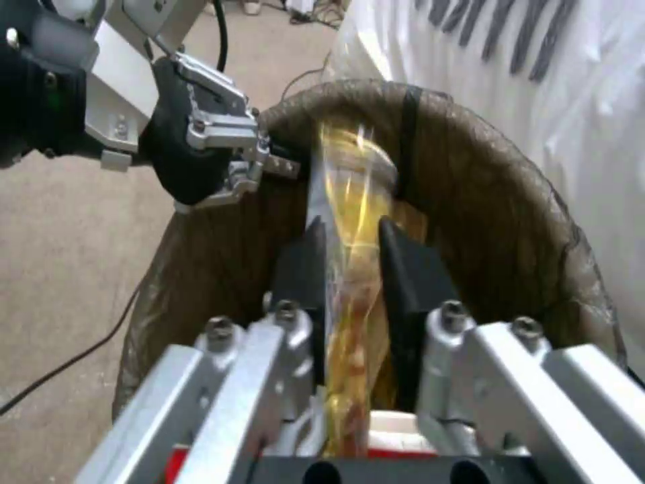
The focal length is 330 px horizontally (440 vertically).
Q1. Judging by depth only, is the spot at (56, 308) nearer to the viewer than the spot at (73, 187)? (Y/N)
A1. Y

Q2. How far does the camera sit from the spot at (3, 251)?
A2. 75.0 cm

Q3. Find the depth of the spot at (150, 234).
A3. 81.6 cm

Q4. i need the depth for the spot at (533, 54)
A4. 43.1 cm

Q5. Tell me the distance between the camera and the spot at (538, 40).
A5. 42.5 cm

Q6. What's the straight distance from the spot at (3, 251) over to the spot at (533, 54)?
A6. 109.1 cm

